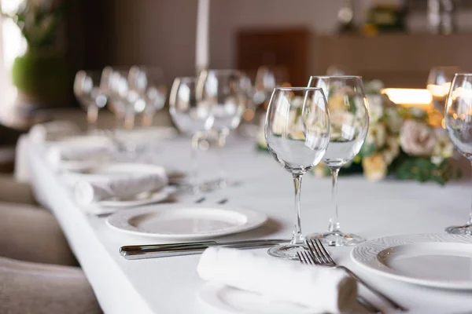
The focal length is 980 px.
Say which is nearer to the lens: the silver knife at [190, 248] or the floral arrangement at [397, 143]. the silver knife
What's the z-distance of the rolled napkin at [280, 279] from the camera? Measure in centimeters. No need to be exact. roughly 100 centimeters
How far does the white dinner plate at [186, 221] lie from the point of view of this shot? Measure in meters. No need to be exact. roughly 1.40 meters
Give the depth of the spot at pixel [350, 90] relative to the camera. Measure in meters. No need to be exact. roughly 1.30 meters
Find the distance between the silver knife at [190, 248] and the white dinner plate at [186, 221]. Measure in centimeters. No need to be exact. roughly 18 centimeters
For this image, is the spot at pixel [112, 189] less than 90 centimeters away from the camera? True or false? false
